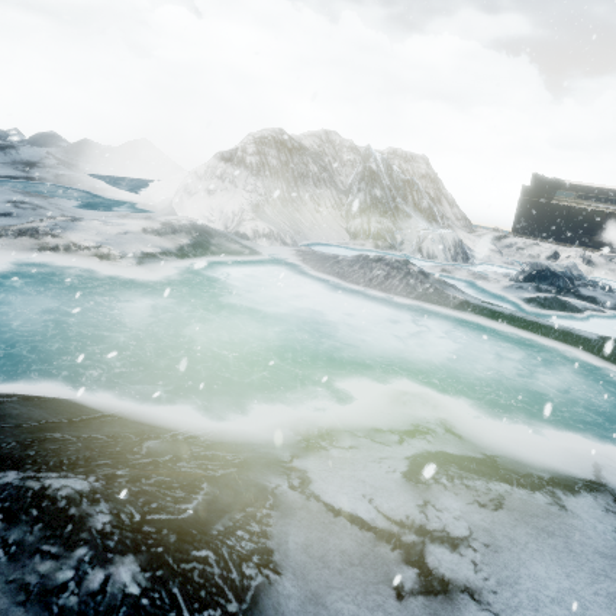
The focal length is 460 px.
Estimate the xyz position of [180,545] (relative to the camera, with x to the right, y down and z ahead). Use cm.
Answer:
(-85, 159, 345)

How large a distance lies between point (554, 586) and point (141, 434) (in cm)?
408

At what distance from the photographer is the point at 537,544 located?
4.32 m

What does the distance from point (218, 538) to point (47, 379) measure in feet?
14.6

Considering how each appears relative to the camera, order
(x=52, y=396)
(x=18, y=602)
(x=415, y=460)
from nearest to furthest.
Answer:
(x=18, y=602) → (x=415, y=460) → (x=52, y=396)

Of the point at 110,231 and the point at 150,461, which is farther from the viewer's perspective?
the point at 110,231

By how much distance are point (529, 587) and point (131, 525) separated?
10.2 ft

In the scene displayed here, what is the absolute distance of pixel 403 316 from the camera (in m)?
12.6

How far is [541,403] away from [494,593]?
5407mm

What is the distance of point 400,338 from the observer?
1094cm

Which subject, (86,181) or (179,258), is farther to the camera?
(86,181)

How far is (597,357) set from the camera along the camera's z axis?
421 inches

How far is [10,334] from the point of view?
834cm

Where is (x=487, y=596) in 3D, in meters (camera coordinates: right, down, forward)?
(1.42, 2.23, 3.84)

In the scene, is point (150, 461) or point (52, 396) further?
point (52, 396)

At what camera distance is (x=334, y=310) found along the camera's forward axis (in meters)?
12.2

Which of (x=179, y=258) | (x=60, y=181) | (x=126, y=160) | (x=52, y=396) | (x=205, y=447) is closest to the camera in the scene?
(x=205, y=447)

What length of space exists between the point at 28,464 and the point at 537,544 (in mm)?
4236

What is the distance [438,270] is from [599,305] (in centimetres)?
599

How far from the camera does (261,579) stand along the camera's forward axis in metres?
3.64

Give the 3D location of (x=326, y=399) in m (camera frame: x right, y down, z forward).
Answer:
(0.31, 1.34, 7.25)

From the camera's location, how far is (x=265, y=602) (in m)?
3.54

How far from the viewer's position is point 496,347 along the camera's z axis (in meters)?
11.2
